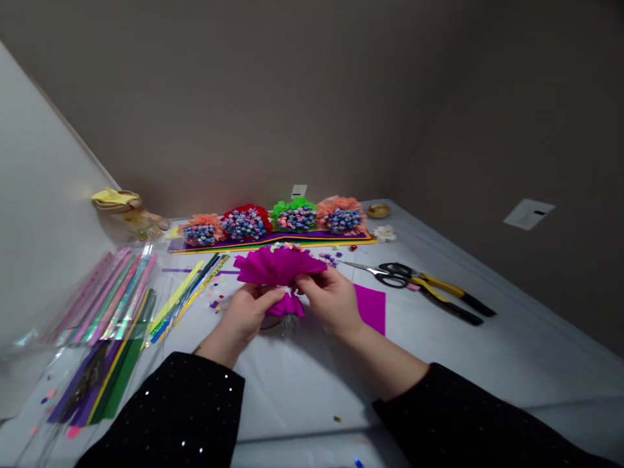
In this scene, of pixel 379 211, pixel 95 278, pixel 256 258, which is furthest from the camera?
pixel 379 211

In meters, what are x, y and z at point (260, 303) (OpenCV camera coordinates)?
(-0.069, 0.127, 0.271)

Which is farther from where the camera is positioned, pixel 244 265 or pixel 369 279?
pixel 369 279

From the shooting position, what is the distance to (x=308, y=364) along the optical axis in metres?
0.300

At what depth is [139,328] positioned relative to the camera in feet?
0.960

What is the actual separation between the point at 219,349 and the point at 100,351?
0.713 ft

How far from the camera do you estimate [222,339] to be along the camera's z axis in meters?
0.242

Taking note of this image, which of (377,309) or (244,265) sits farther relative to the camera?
(377,309)

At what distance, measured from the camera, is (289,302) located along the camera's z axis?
0.946 feet

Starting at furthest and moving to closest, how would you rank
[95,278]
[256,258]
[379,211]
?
[379,211], [95,278], [256,258]

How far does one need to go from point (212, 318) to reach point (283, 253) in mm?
228

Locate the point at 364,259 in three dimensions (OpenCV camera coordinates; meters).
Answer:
(0.110, 0.074, 0.492)

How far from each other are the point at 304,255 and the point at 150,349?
1.066 feet

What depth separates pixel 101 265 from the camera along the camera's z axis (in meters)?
0.364

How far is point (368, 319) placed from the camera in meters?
0.375

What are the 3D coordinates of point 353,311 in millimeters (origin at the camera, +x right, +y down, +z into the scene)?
(50, 131, 281)

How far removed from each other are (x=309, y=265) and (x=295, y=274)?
0.024 m

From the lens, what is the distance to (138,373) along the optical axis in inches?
9.89

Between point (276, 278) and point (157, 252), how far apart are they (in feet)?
1.150

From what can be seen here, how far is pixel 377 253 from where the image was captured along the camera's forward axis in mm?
510

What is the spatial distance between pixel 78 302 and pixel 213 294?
0.264m

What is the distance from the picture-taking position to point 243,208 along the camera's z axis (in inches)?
18.44
